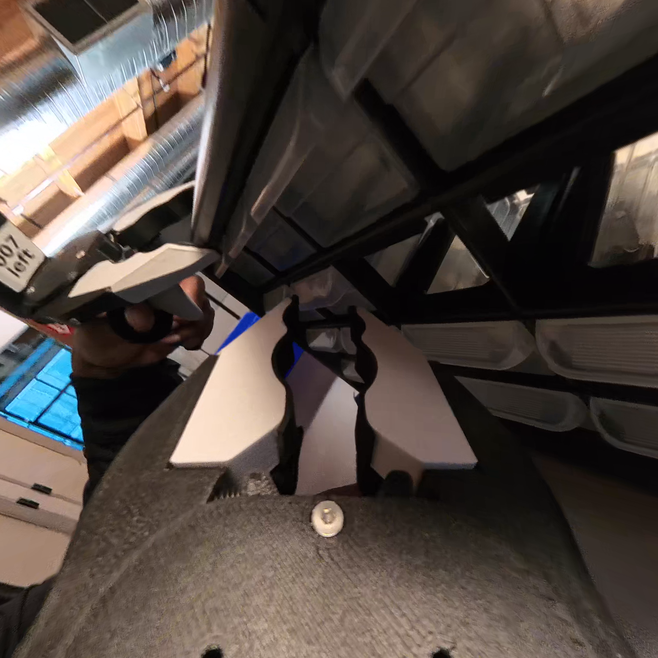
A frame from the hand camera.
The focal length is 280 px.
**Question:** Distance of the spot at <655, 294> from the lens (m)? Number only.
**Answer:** 0.062

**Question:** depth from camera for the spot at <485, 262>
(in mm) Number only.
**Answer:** 80

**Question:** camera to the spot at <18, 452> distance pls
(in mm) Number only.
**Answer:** 2730

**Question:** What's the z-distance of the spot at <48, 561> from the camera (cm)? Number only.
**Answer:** 200.0

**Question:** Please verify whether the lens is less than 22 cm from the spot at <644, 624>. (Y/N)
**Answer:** Y

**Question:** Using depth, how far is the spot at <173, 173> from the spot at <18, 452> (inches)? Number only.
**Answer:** 175.8

